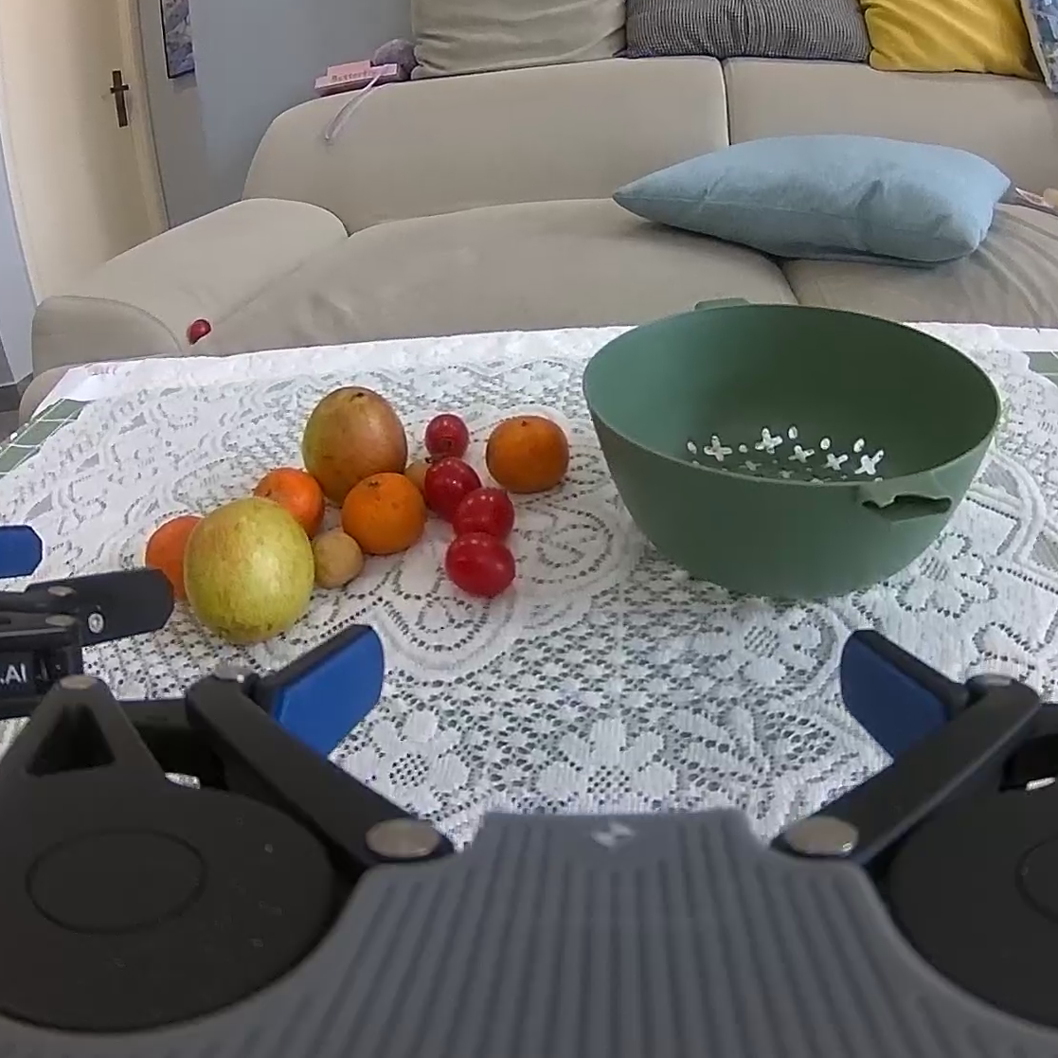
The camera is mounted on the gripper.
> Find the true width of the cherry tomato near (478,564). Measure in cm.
3.3 cm
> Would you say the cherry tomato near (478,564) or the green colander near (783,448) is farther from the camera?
the green colander
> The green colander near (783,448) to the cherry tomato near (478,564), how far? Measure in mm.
199 mm
